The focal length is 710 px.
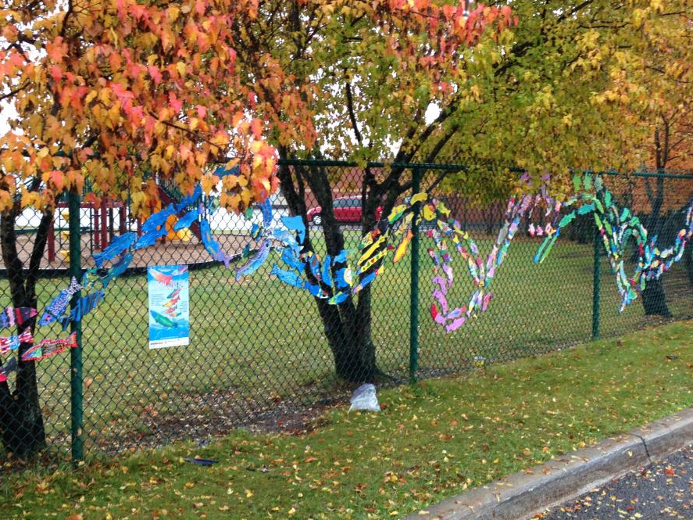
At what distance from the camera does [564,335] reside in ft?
32.3

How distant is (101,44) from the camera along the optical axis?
130 inches

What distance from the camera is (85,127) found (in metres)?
3.38

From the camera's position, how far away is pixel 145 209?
135 inches

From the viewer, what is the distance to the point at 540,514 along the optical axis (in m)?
4.54

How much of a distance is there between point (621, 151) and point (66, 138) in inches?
245

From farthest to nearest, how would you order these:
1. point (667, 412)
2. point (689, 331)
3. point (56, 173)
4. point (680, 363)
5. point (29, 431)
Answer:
point (689, 331) → point (680, 363) → point (667, 412) → point (29, 431) → point (56, 173)

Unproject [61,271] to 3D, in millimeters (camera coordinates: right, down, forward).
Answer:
(-1891, 77, 4584)

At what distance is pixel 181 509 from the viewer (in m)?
4.04

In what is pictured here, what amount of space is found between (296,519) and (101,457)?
158 centimetres

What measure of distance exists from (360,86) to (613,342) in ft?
17.6

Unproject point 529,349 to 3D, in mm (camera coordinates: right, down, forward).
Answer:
(2289, 1131, 8999)

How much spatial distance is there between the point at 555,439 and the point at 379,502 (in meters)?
1.90

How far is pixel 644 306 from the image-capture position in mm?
11131

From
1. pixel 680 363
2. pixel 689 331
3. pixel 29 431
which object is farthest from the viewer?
pixel 689 331

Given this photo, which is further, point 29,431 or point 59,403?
point 59,403

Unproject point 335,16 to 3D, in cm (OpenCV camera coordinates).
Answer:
(-9, -194, 569)

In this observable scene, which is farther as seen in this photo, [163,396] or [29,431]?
[163,396]

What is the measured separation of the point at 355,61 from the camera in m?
5.73

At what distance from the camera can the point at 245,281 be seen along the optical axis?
5.77 m

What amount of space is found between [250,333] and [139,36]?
6.43m

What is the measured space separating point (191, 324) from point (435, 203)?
15.5 feet

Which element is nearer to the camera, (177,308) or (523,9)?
(177,308)
